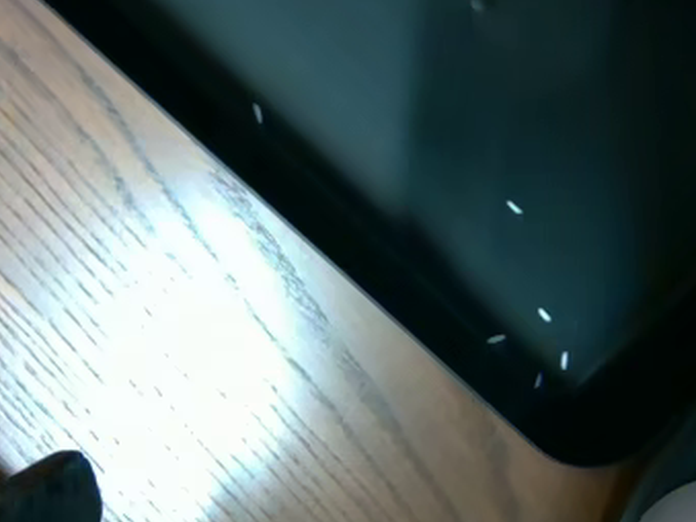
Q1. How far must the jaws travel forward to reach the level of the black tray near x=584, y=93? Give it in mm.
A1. Looking down the gripper's axis, the fingertips are behind the black tray near x=584, y=93 by 160 mm.

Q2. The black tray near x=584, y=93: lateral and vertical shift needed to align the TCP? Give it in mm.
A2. Lining up the fingers on the black tray near x=584, y=93 means moving them 59 mm to the right and 18 mm up.

